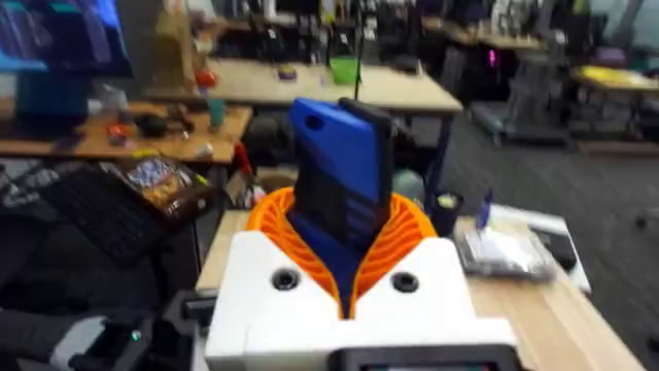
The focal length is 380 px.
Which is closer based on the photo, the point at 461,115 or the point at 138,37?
the point at 138,37

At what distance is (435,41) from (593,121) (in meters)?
2.714

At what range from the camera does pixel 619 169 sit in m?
4.034

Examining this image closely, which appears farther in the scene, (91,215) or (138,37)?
(138,37)

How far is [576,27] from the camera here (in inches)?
192.99

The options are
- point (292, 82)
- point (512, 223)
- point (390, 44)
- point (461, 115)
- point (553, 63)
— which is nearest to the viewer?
point (512, 223)

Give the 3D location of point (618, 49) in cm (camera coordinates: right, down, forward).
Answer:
(410.7, -188.2, 542.4)

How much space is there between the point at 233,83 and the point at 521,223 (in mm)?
2069

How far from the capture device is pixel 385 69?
3.392 metres

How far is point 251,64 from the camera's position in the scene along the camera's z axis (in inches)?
124.36

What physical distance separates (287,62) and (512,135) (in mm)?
2801

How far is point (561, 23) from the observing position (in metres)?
5.044

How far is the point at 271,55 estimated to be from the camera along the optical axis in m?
3.253

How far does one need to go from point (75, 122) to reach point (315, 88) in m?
1.418

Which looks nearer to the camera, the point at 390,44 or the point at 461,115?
the point at 461,115

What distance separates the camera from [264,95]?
7.711 feet

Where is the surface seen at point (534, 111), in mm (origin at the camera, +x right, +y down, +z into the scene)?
(2530, -862, 4730)

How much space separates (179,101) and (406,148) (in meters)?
1.470

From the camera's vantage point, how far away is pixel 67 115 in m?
1.796

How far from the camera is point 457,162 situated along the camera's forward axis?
3.909 metres

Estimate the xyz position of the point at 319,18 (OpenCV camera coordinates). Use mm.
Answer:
(-213, -2492, 5780)

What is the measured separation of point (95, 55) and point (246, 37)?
10.385ft

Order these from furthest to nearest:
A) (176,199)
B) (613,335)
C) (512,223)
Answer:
(512,223)
(176,199)
(613,335)
